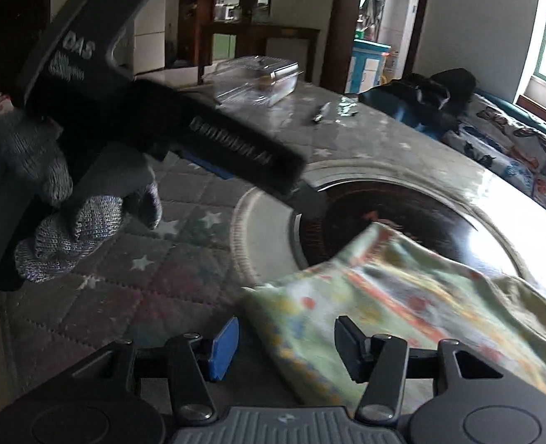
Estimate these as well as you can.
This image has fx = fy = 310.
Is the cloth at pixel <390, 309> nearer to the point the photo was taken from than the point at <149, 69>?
Yes
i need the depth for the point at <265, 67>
About 0.533 m from the camera.
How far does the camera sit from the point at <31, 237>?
Estimated at 0.117 m.
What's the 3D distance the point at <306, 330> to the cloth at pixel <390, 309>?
I get 0.066 m.
